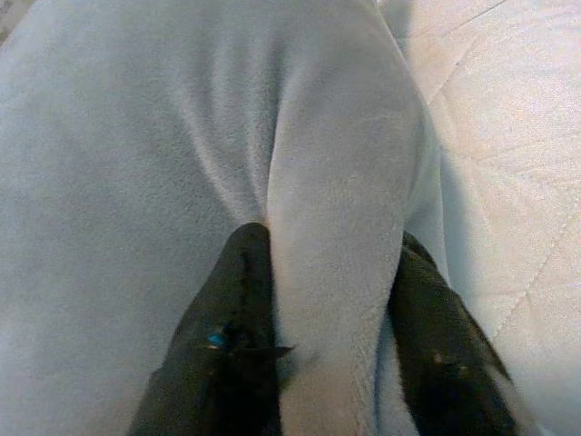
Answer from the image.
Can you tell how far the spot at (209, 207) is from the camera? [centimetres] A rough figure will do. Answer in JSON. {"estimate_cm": 11}
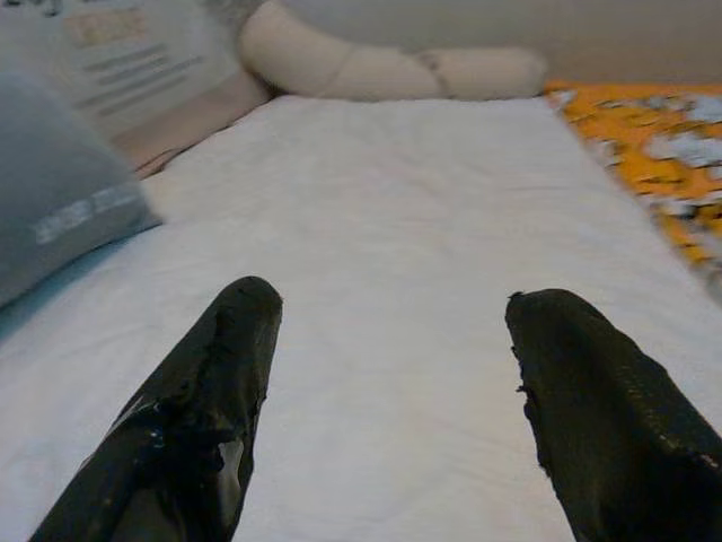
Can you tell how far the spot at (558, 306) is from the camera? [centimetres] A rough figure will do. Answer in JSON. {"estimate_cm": 9}
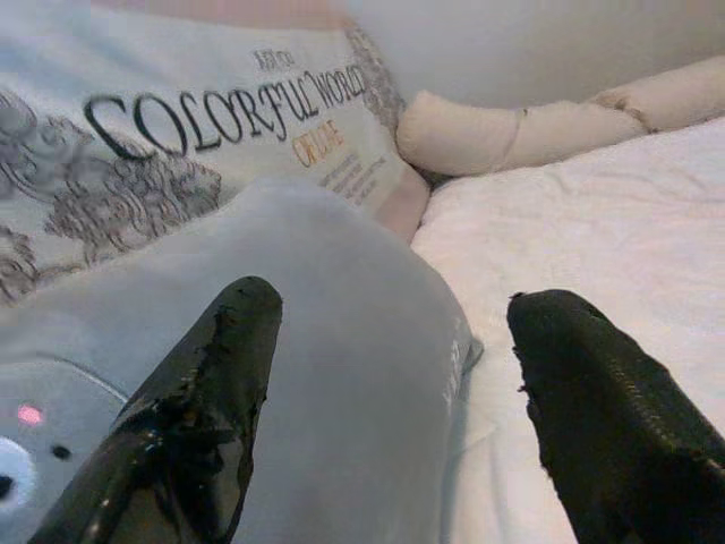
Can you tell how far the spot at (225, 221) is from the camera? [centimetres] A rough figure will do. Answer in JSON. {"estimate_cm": 26}
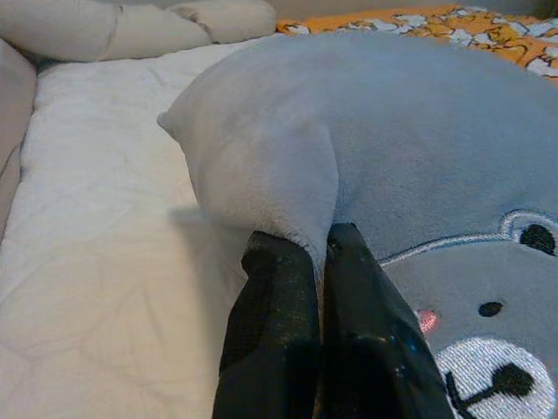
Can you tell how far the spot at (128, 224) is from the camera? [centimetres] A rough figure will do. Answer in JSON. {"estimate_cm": 44}
